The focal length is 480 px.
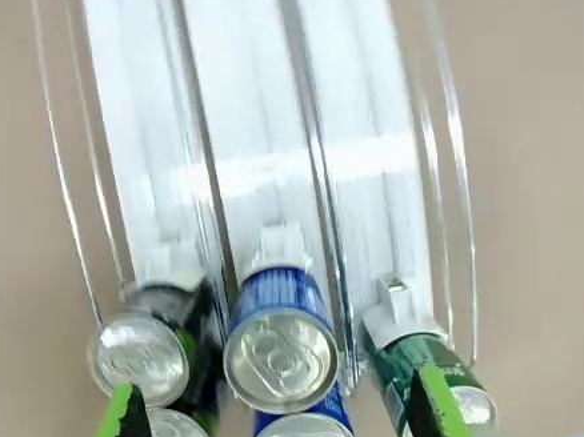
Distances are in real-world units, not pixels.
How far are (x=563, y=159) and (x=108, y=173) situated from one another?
0.352 metres

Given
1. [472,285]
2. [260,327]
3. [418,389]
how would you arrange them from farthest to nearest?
[472,285], [260,327], [418,389]

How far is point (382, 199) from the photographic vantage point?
0.338 meters

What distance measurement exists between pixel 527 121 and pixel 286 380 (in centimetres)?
27.2

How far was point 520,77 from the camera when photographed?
1.104ft

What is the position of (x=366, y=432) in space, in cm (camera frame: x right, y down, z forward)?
(6.4, 17.5, 37.0)

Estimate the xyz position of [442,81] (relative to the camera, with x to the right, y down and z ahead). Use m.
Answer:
(0.111, -0.101, 0.335)

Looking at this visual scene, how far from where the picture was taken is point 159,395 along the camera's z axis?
22.5 cm

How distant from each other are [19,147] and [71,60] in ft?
0.256

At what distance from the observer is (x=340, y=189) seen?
1.105ft

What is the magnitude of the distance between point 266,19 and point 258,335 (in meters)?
0.221

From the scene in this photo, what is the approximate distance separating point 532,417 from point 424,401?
0.339 metres

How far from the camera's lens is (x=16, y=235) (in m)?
0.336

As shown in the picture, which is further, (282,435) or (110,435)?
(282,435)

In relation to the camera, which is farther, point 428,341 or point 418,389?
point 428,341

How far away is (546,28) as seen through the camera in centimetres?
33.2

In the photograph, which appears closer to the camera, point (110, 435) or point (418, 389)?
point (110, 435)

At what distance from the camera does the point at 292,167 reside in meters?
0.333

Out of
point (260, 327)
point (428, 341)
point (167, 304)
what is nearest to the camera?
point (260, 327)

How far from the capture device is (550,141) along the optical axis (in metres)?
0.344

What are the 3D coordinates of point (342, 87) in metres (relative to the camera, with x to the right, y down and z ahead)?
(0.036, -0.091, 0.328)

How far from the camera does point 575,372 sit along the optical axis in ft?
1.225

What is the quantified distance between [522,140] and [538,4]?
11.5cm
